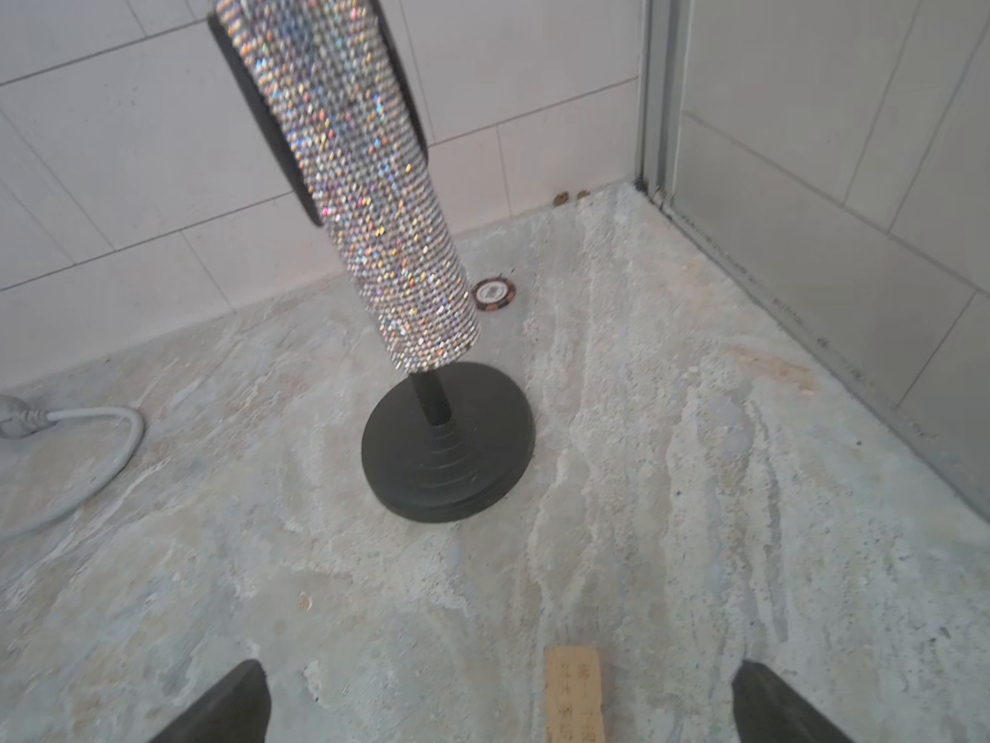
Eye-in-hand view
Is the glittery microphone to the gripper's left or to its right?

left

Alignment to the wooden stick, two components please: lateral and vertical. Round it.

3 centimetres to the right and 11 centimetres down

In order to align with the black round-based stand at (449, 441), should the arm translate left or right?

left

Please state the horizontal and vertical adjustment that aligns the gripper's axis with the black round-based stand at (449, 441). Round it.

3 centimetres to the left and 6 centimetres down

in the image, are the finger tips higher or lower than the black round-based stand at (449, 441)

lower

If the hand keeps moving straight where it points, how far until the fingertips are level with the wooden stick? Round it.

6 centimetres

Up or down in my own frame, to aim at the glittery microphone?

up

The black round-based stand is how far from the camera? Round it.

29 centimetres

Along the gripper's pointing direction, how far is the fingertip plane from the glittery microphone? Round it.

8 centimetres

